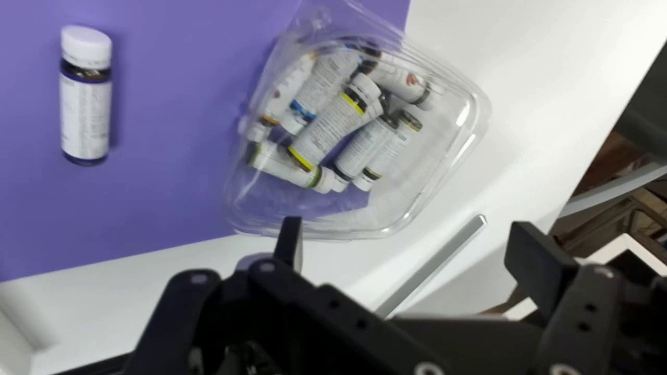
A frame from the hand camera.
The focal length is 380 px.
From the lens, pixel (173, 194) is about 12.1 in away.
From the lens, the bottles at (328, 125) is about 10.5 in away.
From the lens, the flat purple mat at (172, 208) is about 12.4 in away.
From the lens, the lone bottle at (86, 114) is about 8.6 in away.
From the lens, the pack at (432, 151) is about 15.4 in away.
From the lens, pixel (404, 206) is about 17.3 in away.
